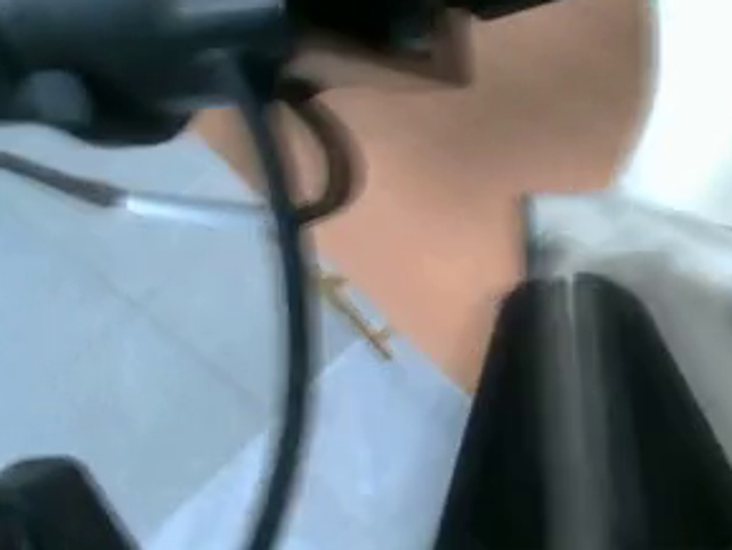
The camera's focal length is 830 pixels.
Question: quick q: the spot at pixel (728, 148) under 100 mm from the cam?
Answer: Nope

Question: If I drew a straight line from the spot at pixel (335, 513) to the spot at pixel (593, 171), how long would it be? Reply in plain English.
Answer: 1081 mm or so.

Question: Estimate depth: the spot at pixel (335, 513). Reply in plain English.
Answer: That's 1465 mm.

